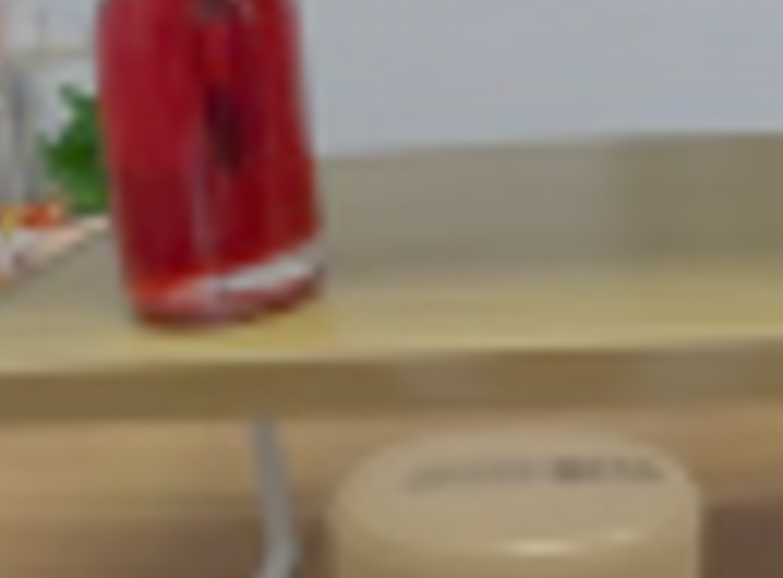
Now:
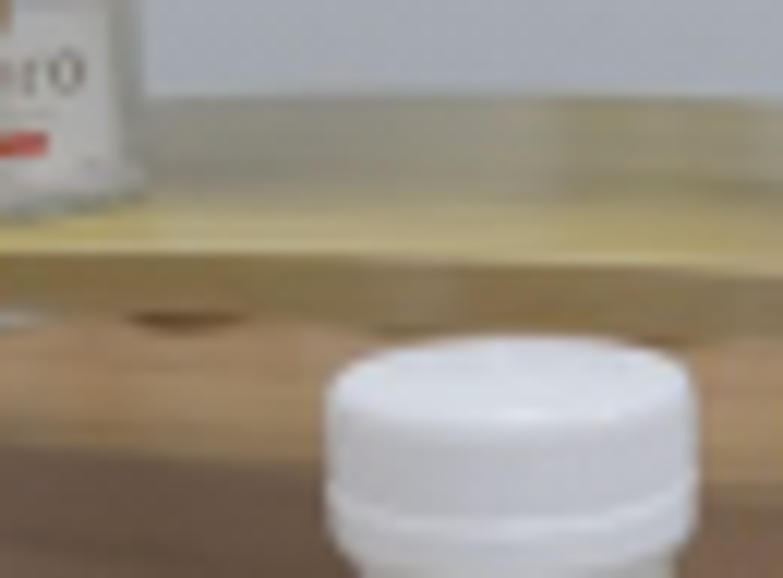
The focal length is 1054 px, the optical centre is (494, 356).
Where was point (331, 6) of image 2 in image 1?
[376, 25]
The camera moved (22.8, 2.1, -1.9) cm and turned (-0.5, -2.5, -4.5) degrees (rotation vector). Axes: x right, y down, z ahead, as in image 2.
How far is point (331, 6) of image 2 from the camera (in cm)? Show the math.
In image 1: (376, 25)
Lens distortion: too large to triangulate
Estimated depth: about 195.3 cm
